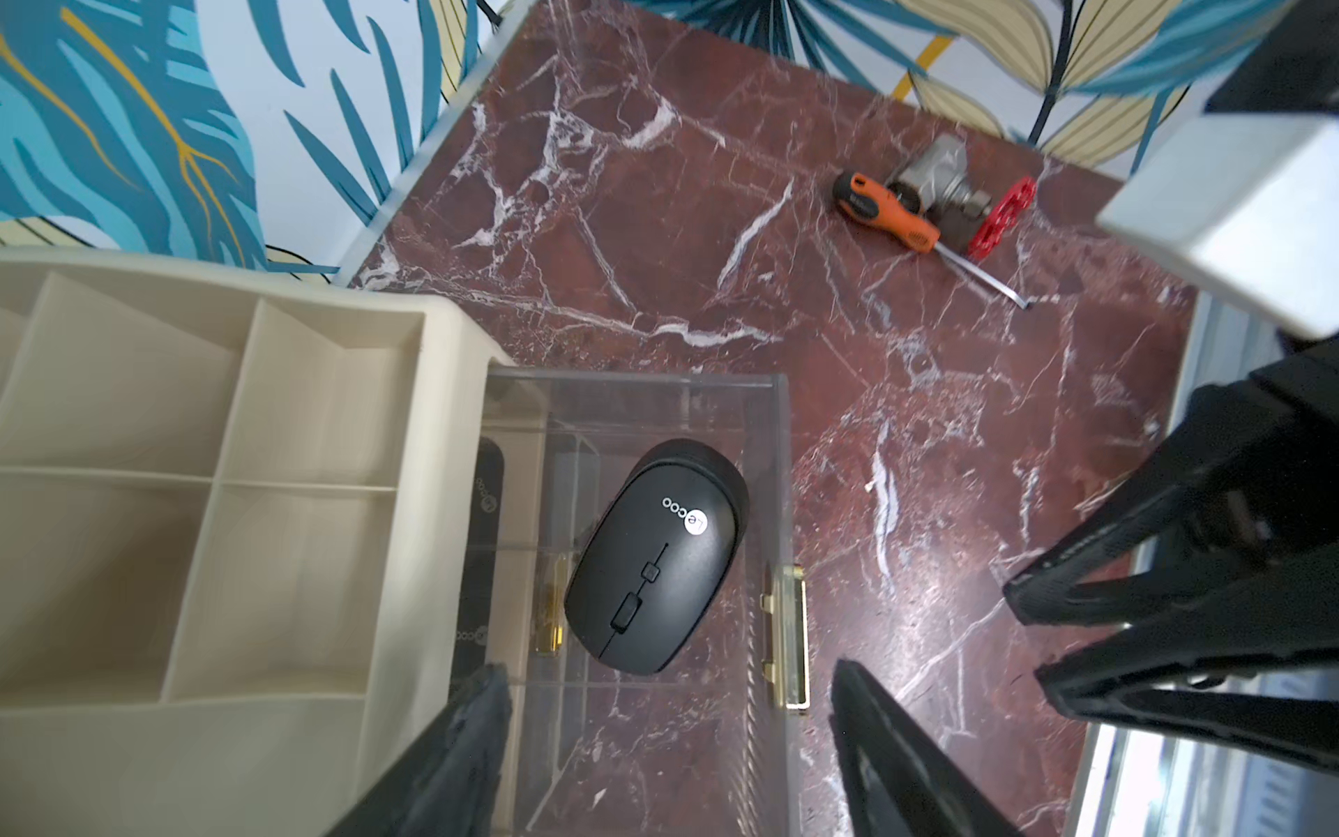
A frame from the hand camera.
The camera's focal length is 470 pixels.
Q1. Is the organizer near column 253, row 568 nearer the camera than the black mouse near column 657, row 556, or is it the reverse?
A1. organizer

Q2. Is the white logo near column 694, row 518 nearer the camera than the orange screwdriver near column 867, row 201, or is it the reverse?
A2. white logo

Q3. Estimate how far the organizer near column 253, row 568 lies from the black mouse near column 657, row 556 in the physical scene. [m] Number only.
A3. 0.132

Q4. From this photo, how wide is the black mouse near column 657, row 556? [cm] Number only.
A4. 5.7

